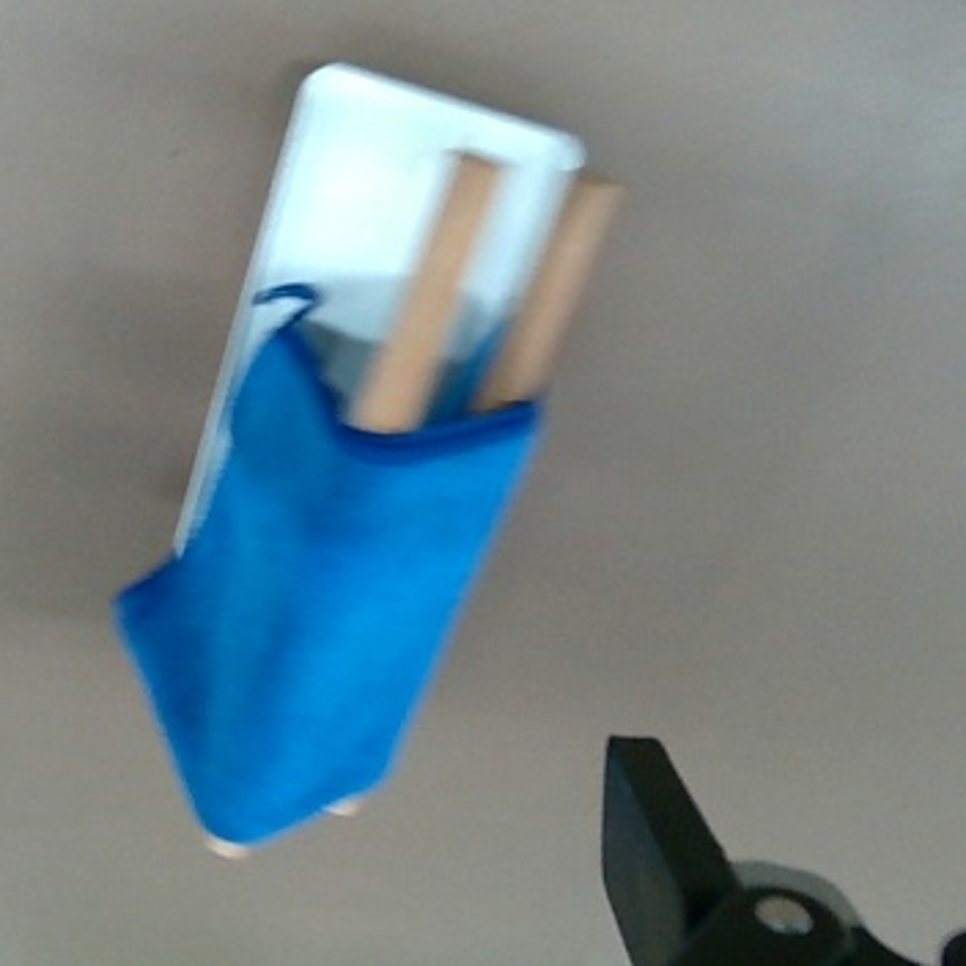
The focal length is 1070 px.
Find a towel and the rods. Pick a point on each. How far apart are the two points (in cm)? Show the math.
Towel: at (319, 580), depth ~ 31.6 cm
Rods: at (432, 278), depth ~ 28.8 cm
Difference in the image plane ~ 9.2 cm
Depth difference = 31.6 - 28.8 = 2.8 cm
Distance = sqrt(difference in the image plane**2 + depth difference**2) = sqrt(9.2**2 + 2.8**2) = 9.6 cm
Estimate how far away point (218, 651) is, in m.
0.356
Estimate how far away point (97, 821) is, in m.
0.503
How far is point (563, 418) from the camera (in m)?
0.454
